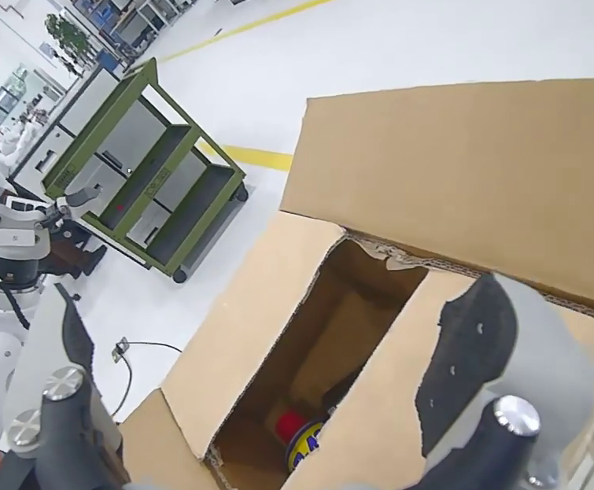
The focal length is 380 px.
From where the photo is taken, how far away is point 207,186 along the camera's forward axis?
1942mm

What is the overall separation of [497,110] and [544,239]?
0.292ft

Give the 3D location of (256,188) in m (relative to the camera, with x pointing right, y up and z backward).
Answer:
(-0.232, 0.285, -1.914)

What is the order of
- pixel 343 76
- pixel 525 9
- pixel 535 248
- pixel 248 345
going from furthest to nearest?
1. pixel 343 76
2. pixel 525 9
3. pixel 248 345
4. pixel 535 248

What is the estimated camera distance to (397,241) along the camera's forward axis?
0.288 metres

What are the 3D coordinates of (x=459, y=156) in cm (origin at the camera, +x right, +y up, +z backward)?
(10.6, 5.9, -26.1)

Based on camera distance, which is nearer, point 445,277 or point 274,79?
point 445,277

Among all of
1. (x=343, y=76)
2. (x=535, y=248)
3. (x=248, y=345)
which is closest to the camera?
(x=535, y=248)

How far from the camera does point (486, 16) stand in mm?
1668

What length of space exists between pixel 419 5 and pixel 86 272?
278.5cm

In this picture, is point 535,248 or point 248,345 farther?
point 248,345

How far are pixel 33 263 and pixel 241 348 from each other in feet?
0.994

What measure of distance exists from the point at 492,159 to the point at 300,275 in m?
0.167

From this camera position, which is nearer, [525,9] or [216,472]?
[216,472]

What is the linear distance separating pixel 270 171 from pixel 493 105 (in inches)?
67.42

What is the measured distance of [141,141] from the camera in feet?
6.032

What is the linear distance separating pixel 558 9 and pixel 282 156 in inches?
49.38

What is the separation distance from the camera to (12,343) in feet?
1.353

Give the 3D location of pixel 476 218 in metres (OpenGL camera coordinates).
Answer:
(0.111, 0.017, -0.247)

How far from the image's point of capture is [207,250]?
1.898 metres

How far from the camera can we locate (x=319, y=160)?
1.200 feet

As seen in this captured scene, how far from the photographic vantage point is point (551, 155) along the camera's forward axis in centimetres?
22.7

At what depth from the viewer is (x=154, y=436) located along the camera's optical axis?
33.7 cm
